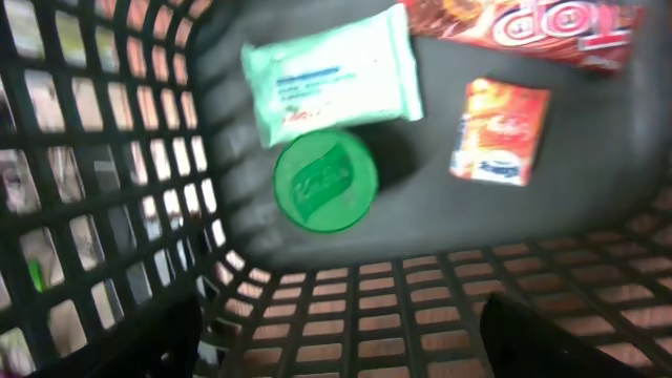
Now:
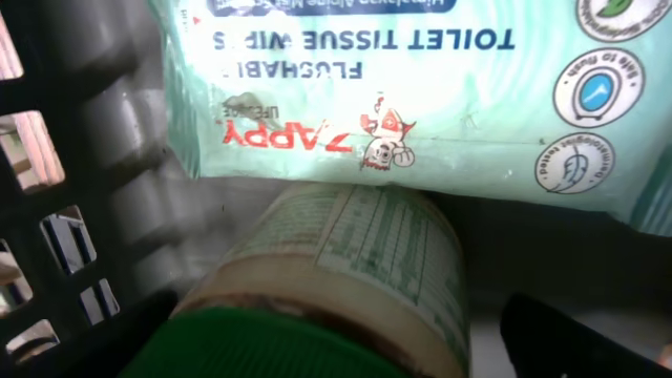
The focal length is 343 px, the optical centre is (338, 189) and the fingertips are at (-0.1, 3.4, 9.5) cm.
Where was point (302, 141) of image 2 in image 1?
[307, 116]
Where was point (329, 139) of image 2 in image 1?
[315, 113]
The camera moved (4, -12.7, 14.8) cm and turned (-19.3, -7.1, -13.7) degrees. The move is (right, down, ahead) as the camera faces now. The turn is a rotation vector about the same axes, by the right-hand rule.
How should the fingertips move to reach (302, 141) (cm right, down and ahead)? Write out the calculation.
Match in image 1: (307, 116)
Lens distortion: small
With the camera's turn undone = (307, 116) rotated by (19.3, 7.1, 13.7) degrees = (384, -20)
Shift in y = -20 - 141 = -161 px
Pixels from centre = -20 - 189 = -209 px
Depth = (focal length * move down - pixels from centre * move ahead) / shift = (343 * (-12.7) - (-209) * 14.8) / (-161) = (-4356.1 - (-3093.2)) / (-161) = -1262.9 / (-161) = 7.8 cm
Right of the camera = (x - centre x) * depth / focal length = (302 - 338) * 7.8 / 343 = -0.8 cm
Down from the camera = (y - centre y) * depth / focal length = (141 - 189) * 7.8 / 343 = -1.1 cm
From the fingertips = (right, down, depth) - fingertips = (-0.8, -1.1, 7.8) - (-0.1, 3.4, 9.5) = (-0.7, -4.5, -1.7) cm
Between the fingers? no
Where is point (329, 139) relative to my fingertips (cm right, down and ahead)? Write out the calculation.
Match in image 1: (315, 113)
Lens distortion: small
With the camera's turn undone = (315, 113) rotated by (19.3, 7.1, 13.7) degrees = (394, -22)
Shift in y = -22 - 139 = -161 px
Pixels from centre = -22 - 189 = -211 px
Depth = (focal length * move down - pixels from centre * move ahead) / shift = (343 * (-12.7) - (-211) * 14.8) / (-161) = (-4356.1 - (-3122.8)) / (-161) = -1233.3 / (-161) = 7.7 cm
Right of the camera = (x - centre x) * depth / focal length = (329 - 338) * 7.7 / 343 = -0.2 cm
Down from the camera = (y - centre y) * depth / focal length = (139 - 189) * 7.7 / 343 = -1.1 cm
From the fingertips = (right, down, depth) - fingertips = (-0.2, -1.1, 7.7) - (-0.1, 3.4, 9.5) = (-0.1, -4.5, -1.8) cm
Between the fingers? no
